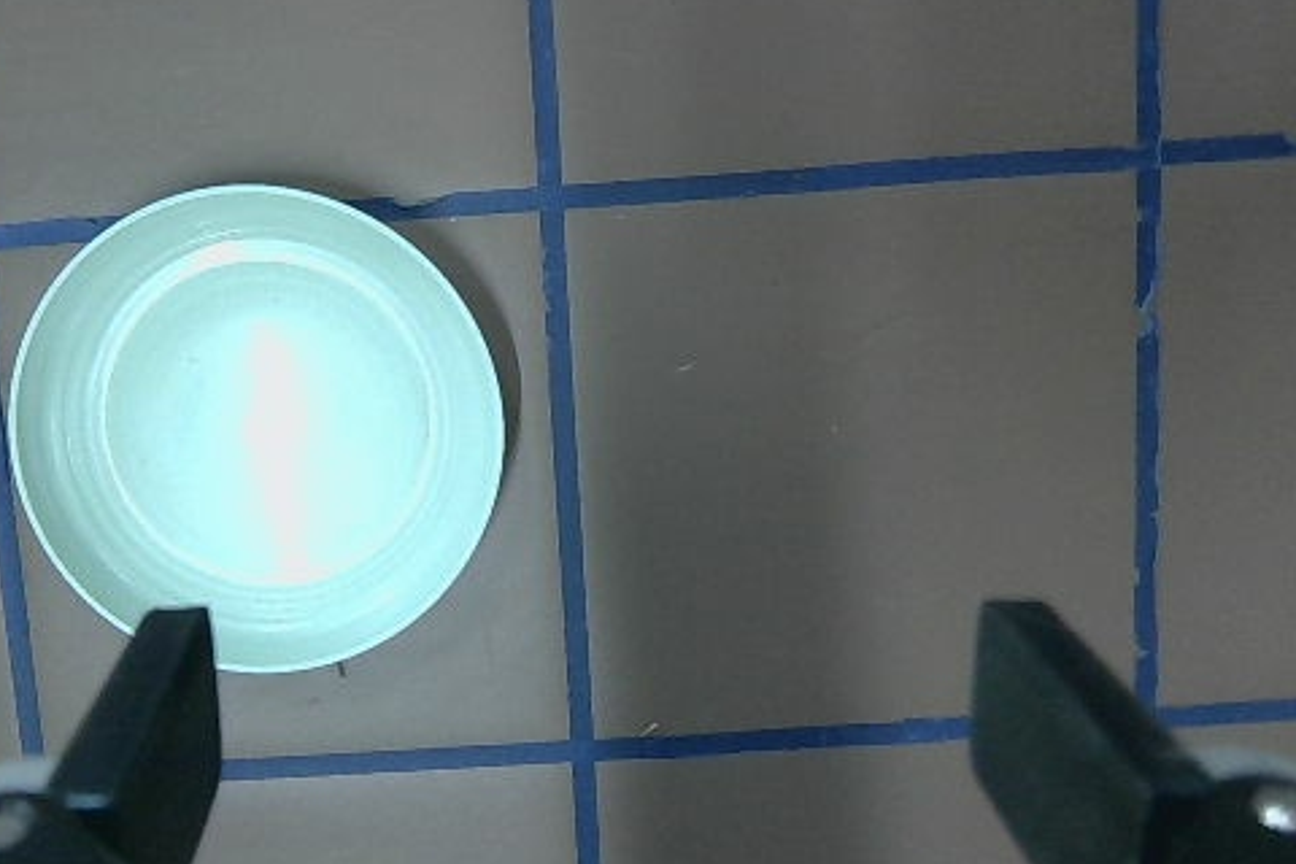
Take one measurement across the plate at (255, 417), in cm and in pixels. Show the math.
Real size ~ 19.7 cm
Opposite edges: (24, 337), (489, 513)
Size in pixels = sqrt((489 - 24)**2 + (513 - 337)**2) = 497 px
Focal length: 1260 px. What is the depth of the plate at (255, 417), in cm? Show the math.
Depth = focal length * real size / size in pixels = 1260 * 19.7 / 497 = 49.9 cm
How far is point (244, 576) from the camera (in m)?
0.53
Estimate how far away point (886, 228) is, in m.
0.51
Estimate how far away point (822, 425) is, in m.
0.52
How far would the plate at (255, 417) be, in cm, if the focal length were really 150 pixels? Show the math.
Depth = focal length * real size / size in pixels = 150 * 19.7 / 497 = 5.9 cm
